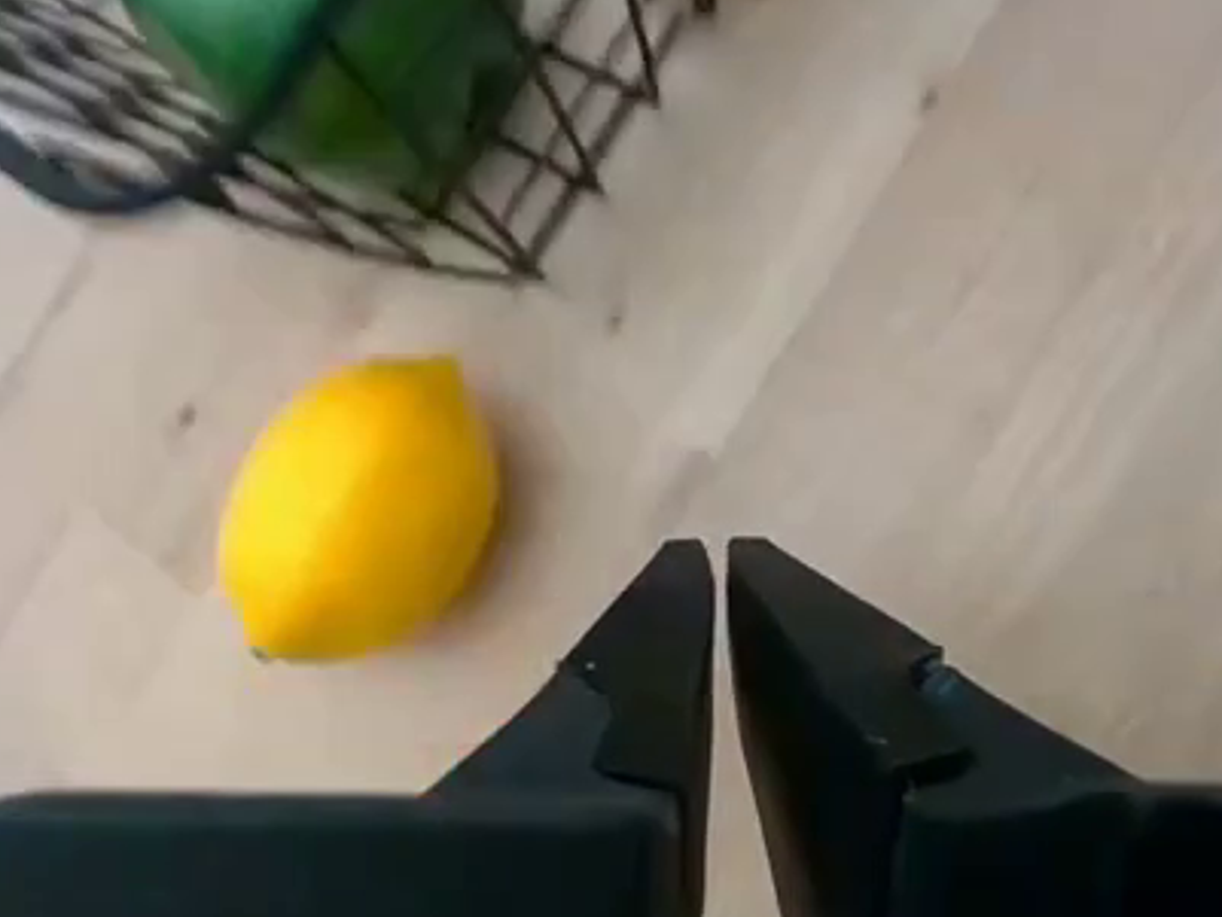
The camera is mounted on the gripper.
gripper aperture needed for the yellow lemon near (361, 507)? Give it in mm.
approximately 58 mm

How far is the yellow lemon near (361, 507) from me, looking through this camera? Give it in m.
approximately 0.188 m

